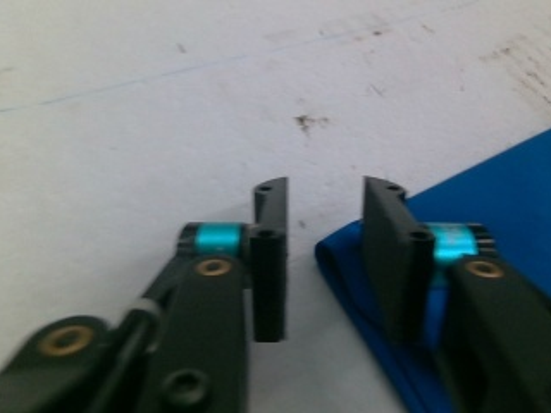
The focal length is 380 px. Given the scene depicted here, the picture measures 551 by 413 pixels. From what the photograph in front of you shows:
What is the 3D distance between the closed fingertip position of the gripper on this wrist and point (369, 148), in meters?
0.048

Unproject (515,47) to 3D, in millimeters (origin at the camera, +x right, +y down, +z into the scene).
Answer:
(133, -88, 199)

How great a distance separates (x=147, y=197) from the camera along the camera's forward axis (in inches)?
4.63

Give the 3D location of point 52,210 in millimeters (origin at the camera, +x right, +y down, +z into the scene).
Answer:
(-64, 1, 111)

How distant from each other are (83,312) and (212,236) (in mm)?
43

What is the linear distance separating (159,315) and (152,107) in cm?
8.9

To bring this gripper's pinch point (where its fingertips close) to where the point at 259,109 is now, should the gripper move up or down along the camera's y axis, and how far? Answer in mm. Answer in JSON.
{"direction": "up", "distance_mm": 45}

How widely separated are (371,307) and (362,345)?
12mm

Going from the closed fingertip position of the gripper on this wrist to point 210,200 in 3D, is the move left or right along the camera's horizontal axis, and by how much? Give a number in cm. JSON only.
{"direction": "left", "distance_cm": 3.5}

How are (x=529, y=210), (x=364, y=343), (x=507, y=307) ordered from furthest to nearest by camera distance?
(x=529, y=210) > (x=364, y=343) > (x=507, y=307)

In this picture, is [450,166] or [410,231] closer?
[410,231]

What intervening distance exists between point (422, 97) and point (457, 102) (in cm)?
1.7

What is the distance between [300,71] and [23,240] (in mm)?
117

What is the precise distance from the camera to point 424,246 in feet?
0.243

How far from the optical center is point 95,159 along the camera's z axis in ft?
0.398

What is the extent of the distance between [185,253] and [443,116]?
131mm

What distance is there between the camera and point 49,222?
0.357 feet

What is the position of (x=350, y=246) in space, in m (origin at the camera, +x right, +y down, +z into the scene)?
(0.021, 0.011, 0.104)

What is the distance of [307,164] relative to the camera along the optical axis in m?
0.134

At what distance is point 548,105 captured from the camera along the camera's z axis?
0.178m

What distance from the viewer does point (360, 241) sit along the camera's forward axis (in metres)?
0.102

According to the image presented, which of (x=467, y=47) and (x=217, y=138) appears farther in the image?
(x=467, y=47)

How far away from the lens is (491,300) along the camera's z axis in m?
0.062

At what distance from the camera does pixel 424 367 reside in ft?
0.288

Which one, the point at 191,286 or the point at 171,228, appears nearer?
the point at 191,286

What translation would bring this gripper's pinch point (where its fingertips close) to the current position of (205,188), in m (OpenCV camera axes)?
(-0.037, -0.013, 0.010)

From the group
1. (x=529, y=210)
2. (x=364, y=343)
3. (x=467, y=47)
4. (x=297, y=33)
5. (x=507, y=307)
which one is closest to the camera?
(x=507, y=307)
